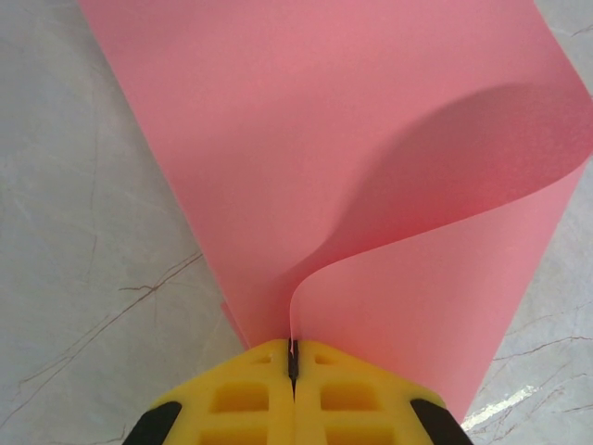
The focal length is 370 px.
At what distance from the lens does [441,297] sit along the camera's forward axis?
9.8 centimetres

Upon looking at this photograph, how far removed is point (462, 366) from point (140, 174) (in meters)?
0.100

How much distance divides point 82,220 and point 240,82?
48mm

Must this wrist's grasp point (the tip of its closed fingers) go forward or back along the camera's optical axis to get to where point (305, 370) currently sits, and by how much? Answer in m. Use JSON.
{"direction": "back", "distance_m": 0.020}

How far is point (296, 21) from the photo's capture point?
8.3 centimetres

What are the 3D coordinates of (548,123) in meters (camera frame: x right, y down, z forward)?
(0.069, -0.027, 0.096)

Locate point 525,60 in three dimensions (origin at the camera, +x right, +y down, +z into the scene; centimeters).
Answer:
(6.1, -4.2, 9.3)

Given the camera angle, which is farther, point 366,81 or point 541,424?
point 541,424

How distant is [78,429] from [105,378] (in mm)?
15

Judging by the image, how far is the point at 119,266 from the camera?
8.5 cm

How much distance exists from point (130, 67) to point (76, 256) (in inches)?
1.75

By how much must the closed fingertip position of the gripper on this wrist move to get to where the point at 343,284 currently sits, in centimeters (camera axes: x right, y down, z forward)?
(1.3, -2.0, 0.0)

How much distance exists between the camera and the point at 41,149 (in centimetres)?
7.9

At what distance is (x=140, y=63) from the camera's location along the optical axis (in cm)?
7.9

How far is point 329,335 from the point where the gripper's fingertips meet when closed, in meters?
0.011

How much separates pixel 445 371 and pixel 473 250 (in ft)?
0.115

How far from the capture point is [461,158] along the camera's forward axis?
9.4cm

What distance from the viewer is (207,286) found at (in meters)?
0.089

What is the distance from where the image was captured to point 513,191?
0.097 m

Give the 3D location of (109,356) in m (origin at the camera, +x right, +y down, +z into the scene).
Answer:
(-0.044, 0.032, 0.088)

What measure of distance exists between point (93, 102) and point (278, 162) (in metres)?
0.043

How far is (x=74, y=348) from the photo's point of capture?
3.39 inches

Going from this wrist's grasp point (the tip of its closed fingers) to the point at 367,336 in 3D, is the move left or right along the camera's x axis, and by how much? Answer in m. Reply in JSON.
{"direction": "right", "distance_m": 0.019}

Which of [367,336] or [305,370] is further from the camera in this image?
[367,336]
